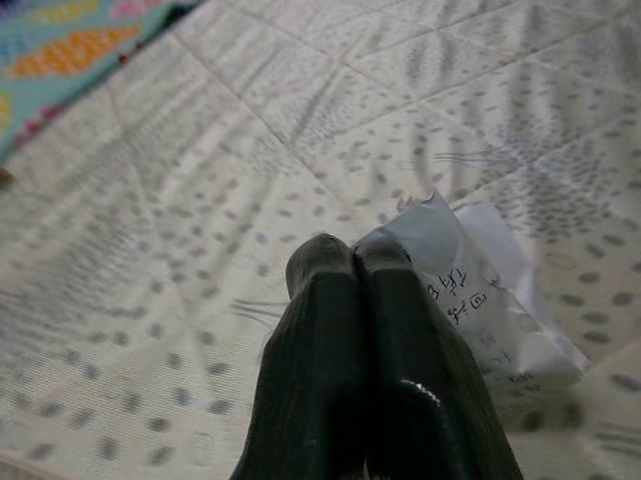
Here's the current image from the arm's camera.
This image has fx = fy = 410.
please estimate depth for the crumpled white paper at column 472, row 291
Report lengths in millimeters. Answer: Roughly 105 mm.
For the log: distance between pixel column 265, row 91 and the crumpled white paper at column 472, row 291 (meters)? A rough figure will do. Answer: Roughly 0.30 m.
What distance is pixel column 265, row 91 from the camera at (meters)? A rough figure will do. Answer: Roughly 0.35 m.
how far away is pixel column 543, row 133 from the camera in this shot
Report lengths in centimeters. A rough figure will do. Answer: Roughly 24 cm.
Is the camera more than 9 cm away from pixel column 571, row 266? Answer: Yes.
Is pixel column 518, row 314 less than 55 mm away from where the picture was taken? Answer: No.
